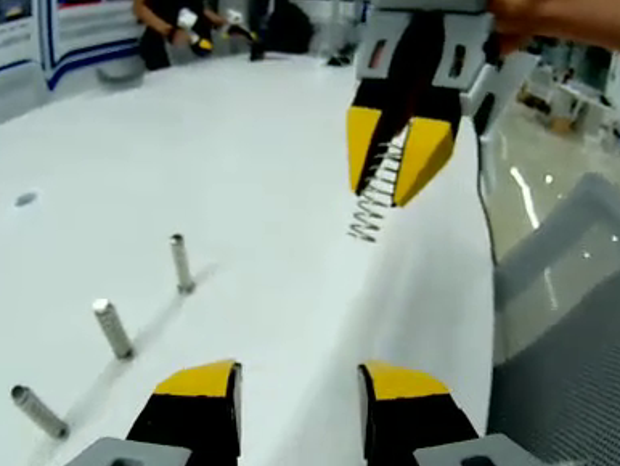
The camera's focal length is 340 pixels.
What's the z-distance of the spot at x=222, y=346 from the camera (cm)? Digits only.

24.6

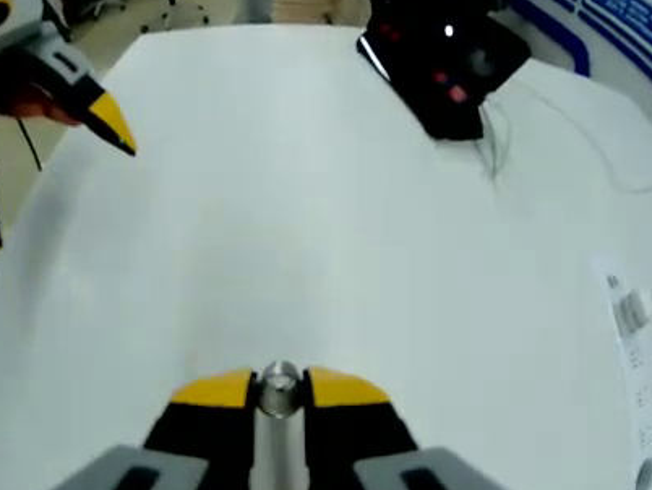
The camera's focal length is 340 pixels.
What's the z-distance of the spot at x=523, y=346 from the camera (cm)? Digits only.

21.8

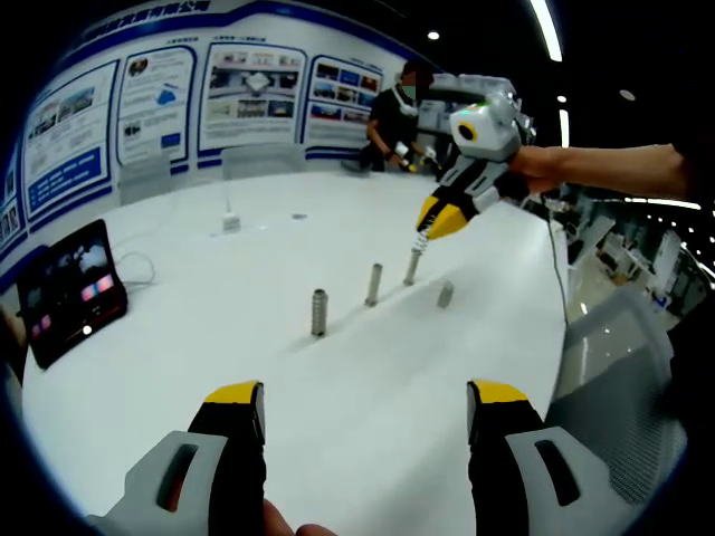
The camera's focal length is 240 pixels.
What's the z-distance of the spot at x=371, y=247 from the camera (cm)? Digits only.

45.1

